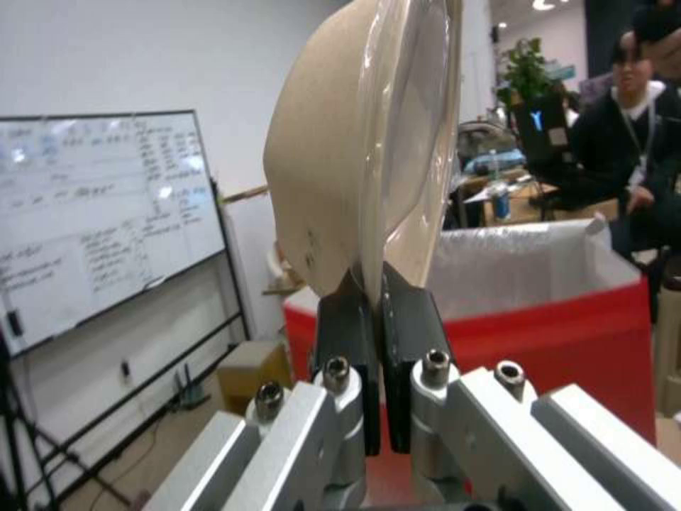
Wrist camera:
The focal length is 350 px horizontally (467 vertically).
Which has the larger distance to the camera, pixel (191, 207) or pixel (349, 265)? Tell me briefly.
Answer: Pixel (191, 207) is further.
pixel (534, 123) vs pixel (189, 404), which is further away
Tell me briefly.
Answer: The more distant is pixel (189, 404).
From this vantage point, how far off is pixel (157, 167), in m? Tell me briefly.
Answer: The camera is 2.40 metres from pixel (157, 167).
Any idea how far pixel (157, 167) is from pixel (349, 265), in m? Tell me briefly.
Answer: I'd say 2.65 metres.
